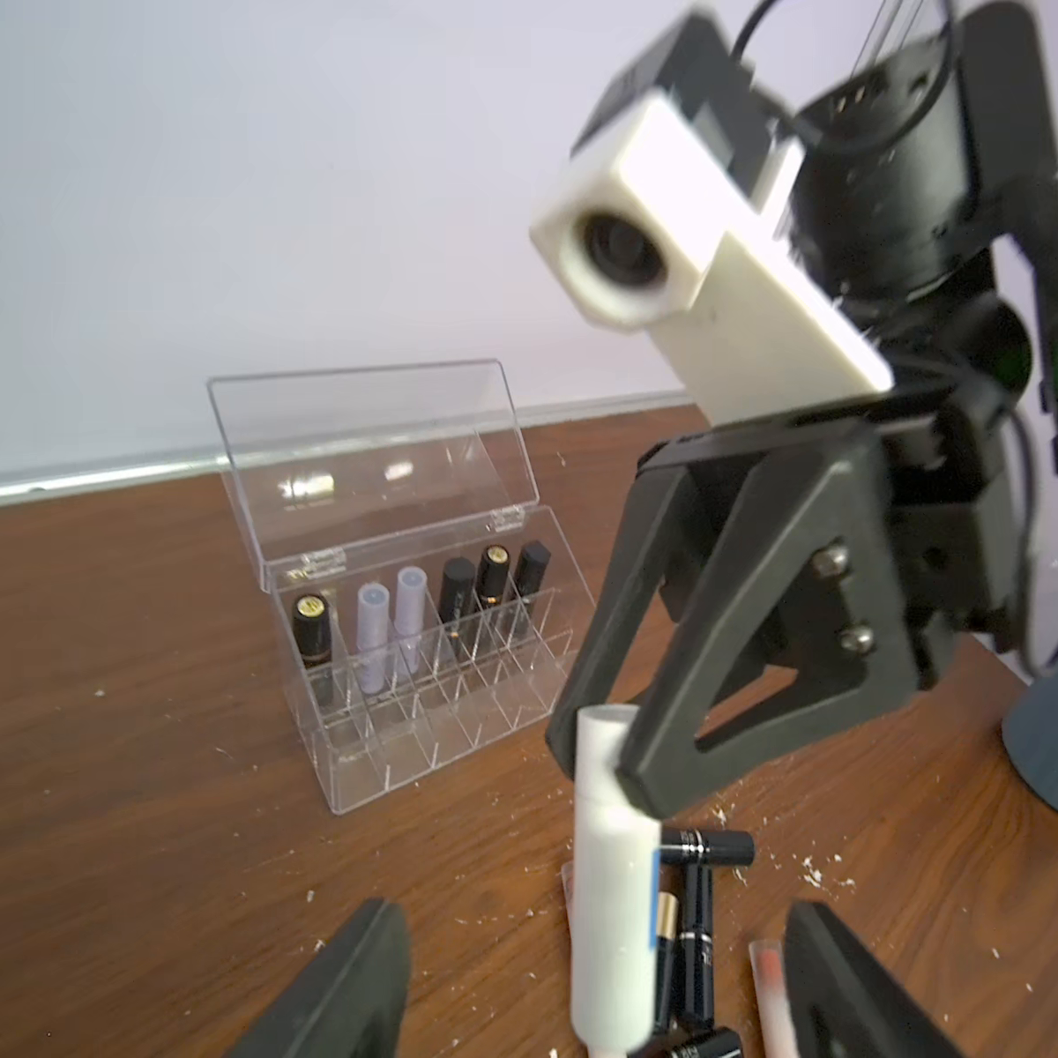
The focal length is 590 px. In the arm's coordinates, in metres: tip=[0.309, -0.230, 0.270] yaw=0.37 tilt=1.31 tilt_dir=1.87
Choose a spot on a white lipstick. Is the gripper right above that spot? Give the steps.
White lipstick: pixel (610, 916)
Going straight down, the gripper lands: below the image
Offset right in the image ≈ 0.013 m
Offset up in the image ≈ 0.010 m
Image right, in the arm's axes = (cos(yaw), sin(yaw)) = (cos(0.37), sin(0.37)) = (0.932, 0.362)
Image up, in the arm's axes = (-sin(yaw), cos(yaw)) = (-0.362, 0.932)
Move = offset right × image right + offset up × image up = 0.013 × (0.932, 0.362) + 0.010 × (-0.362, 0.932) = (0.008, 0.014) m
New position = tip + move = (0.309, -0.230) + (0.008, 0.014) = (0.317, -0.216) m
Distance to move = √(0.008² + 0.014²) = 0.016 m
Lined up (within 0.02 m)? 0.016 < 0.02, so yes
